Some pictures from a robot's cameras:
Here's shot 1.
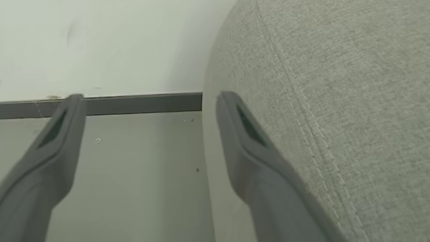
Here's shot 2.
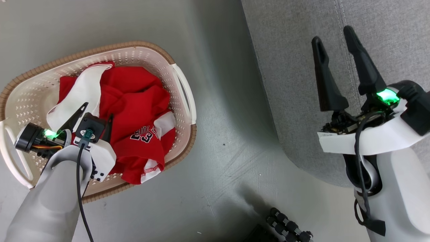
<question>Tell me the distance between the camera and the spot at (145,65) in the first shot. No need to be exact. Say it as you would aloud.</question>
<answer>five hundred nineteen millimetres</answer>
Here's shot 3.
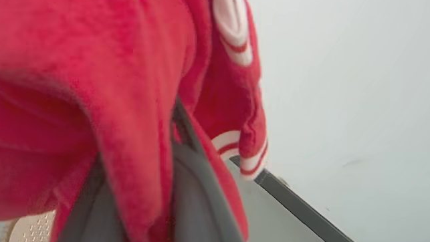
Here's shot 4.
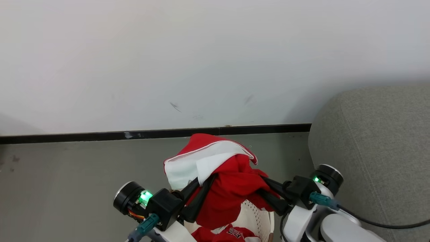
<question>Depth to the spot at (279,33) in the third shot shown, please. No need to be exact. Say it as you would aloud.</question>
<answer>six hundred one millimetres</answer>
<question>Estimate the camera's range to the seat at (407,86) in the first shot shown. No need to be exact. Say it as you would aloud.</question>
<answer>one hundred eighty-one millimetres</answer>
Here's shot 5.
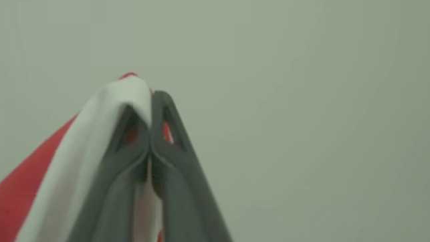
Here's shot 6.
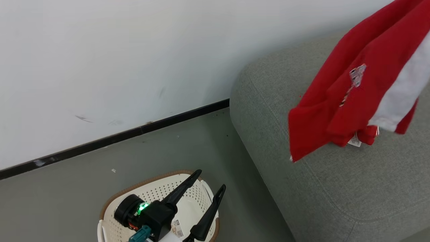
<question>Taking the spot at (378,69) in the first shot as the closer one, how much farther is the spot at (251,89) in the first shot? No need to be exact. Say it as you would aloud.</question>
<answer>forty-eight millimetres</answer>
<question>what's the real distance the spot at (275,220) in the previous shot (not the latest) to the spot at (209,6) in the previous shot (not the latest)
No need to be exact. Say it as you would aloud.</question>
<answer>three hundred eighty-five millimetres</answer>
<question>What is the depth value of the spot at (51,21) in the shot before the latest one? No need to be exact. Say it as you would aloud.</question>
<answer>four hundred sixty-one millimetres</answer>
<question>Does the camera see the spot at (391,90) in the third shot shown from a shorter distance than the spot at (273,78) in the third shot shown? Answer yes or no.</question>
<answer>yes</answer>
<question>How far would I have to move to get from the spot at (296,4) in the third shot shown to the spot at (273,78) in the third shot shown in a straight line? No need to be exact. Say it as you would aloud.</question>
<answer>one hundred thirty-five millimetres</answer>
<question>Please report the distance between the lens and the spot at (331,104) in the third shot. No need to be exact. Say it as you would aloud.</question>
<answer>five hundred eighty-seven millimetres</answer>
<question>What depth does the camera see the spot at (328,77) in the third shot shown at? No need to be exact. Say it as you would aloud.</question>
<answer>five hundred seventy-four millimetres</answer>
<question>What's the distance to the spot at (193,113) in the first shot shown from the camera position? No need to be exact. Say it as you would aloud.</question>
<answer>six hundred nineteen millimetres</answer>
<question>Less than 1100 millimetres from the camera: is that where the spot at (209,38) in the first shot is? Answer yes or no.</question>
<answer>yes</answer>
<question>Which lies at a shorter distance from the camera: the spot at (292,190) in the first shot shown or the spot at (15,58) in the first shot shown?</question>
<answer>the spot at (292,190) in the first shot shown</answer>
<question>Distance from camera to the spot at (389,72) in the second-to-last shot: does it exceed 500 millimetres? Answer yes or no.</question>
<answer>yes</answer>
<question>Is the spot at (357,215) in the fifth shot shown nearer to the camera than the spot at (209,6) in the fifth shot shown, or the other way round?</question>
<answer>the spot at (209,6) in the fifth shot shown</answer>
